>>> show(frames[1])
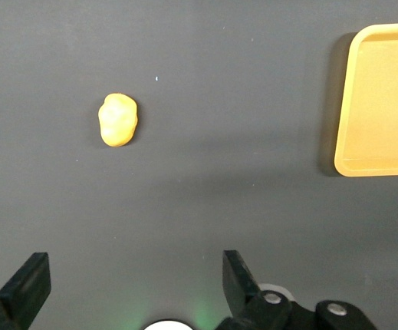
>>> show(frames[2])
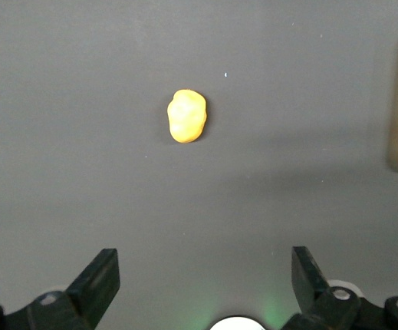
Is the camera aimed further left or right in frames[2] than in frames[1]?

Left

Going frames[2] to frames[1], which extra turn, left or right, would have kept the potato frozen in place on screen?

Left

